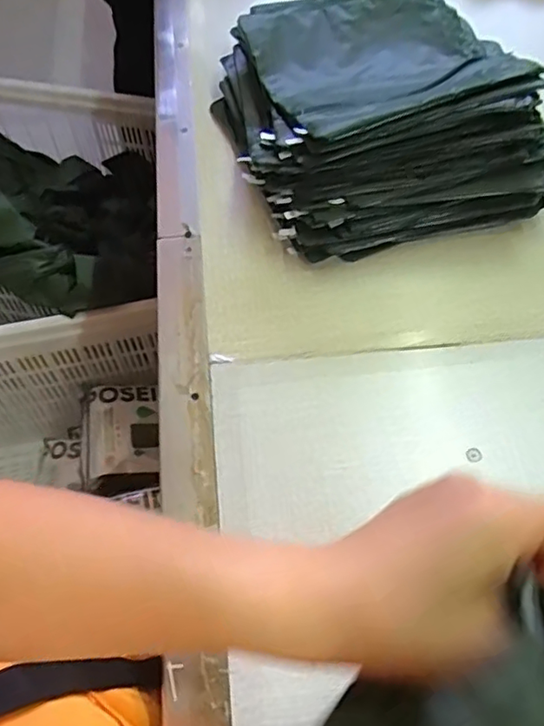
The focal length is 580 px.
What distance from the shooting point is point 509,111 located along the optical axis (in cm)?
60.8

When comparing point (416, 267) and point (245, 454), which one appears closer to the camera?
point (245, 454)

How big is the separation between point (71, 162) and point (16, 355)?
0.678 m

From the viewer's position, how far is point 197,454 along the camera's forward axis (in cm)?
52.3

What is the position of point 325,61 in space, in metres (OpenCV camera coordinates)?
(0.067, -0.377, 0.733)

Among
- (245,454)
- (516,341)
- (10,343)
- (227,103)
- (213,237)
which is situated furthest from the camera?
(10,343)

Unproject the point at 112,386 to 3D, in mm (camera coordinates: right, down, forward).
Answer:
(-339, 50, 1230)

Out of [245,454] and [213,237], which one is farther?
[213,237]

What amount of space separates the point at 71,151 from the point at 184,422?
1.265 m

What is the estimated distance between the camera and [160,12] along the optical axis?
35.63 inches

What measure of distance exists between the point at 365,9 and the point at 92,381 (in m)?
0.842

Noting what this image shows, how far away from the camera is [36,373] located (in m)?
1.170

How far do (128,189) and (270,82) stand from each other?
0.963 m

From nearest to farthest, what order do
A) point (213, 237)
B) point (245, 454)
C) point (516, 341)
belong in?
point (245, 454) → point (516, 341) → point (213, 237)

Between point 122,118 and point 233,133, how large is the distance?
2.851ft

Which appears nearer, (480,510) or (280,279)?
(480,510)

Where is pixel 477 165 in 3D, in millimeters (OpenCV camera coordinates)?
(217, -208, 615)

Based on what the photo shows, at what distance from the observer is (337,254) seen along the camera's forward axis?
0.631 metres

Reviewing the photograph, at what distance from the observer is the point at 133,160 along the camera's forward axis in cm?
157.1

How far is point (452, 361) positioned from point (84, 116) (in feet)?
4.226

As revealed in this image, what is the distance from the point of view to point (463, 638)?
0.192 m

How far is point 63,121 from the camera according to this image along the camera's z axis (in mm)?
1507

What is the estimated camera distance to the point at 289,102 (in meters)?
0.688
